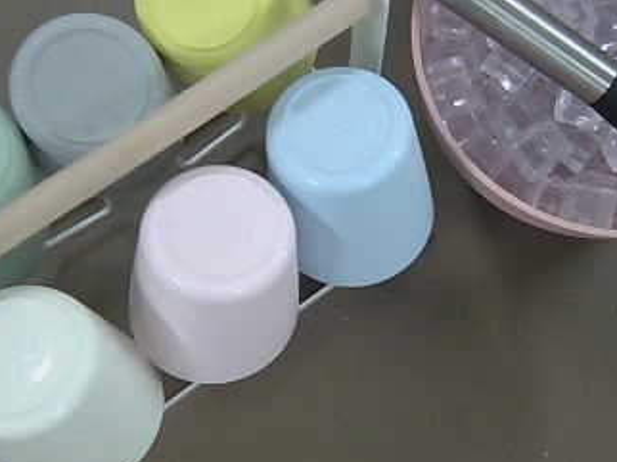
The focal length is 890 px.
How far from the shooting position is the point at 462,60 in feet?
1.470

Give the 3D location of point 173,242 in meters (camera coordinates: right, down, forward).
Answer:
(-0.049, 0.004, 0.328)

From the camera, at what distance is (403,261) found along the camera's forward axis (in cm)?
39.6

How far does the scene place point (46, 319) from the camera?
323 millimetres

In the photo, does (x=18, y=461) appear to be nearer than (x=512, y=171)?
Yes

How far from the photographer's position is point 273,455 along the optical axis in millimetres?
470

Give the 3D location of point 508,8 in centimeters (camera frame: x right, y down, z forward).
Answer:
(9.3, -10.3, 41.1)

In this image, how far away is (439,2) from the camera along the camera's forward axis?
1.501 ft

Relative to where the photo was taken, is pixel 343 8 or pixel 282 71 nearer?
pixel 343 8

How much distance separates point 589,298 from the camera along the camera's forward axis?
0.490 metres

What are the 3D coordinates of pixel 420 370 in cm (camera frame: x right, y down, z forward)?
(6.1, 7.6, 48.0)

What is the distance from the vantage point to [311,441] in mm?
471

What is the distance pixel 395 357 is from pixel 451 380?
0.033 metres

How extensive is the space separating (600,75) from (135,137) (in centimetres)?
22.3

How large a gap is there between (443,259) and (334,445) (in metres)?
0.118

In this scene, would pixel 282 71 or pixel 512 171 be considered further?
pixel 512 171

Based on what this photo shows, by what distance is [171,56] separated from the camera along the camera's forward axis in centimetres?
35.9

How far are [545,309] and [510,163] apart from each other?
8.9 centimetres

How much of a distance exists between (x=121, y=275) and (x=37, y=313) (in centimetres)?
16.8

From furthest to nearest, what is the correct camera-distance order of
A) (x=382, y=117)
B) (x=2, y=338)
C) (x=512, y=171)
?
1. (x=512, y=171)
2. (x=382, y=117)
3. (x=2, y=338)

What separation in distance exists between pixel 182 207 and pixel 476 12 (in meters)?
0.174

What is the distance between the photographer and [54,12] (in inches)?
20.66

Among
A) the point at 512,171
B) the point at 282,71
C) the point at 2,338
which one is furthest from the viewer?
the point at 512,171
